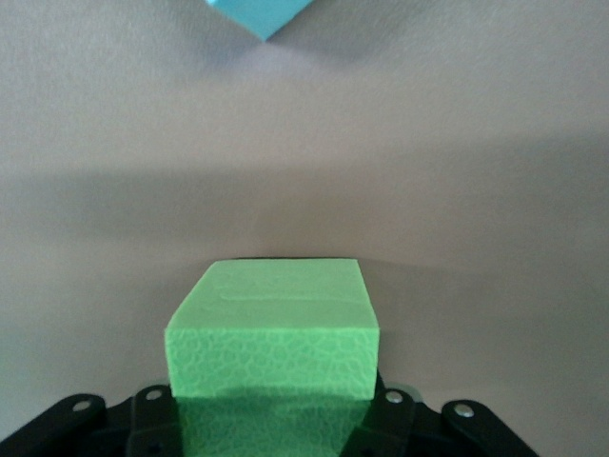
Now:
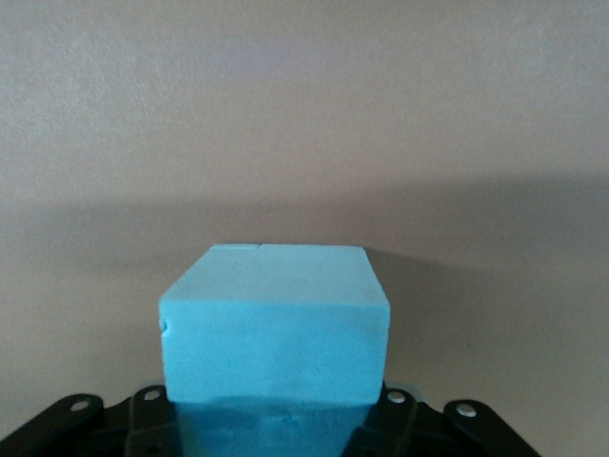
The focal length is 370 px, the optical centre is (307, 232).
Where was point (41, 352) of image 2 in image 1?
[97, 106]
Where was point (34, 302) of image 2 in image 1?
[86, 34]
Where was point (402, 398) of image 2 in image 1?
on the gripper
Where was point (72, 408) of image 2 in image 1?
on the gripper
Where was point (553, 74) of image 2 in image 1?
out of view
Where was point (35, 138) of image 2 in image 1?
out of view
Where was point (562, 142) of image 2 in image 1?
out of view
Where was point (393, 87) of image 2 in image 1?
out of view
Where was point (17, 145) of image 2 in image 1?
out of view
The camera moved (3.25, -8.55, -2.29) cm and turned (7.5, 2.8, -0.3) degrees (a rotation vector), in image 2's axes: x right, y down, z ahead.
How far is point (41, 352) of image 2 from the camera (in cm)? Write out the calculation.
Match in image 1: (97, 106)
Lens distortion: small
Without the rotation = (97, 106) rotated by (-7.5, -2.8, 0.3) degrees = (81, 154)
Parallax in y = 154 − 352 = -198 px
Pixels from centre = 154 − 232 = -78 px
Depth = (focal length × move down − pixels from centre × move ahead) / parallax = (370 × (-8.55) − (-78) × (-2.29)) / (-198) = (-3163.5 − 178.62) / (-198) = -3342.12 / (-198) = 16.9 cm
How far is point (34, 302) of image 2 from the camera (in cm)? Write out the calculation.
Match in image 1: (86, 34)
Lens distortion: small
Without the rotation = (86, 34) rotated by (-7.5, -2.8, 0.3) degrees = (76, 87)
Parallax in y = 87 − 302 = -215 px
Pixels from centre = 87 − 232 = -145 px
Depth = (focal length × move down − pixels from centre × move ahead) / parallax = (370 × (-8.55) − (-145) × (-2.29)) / (-215) = (-3163.5 − 332.05) / (-215) = -3495.55 / (-215) = 16.3 cm
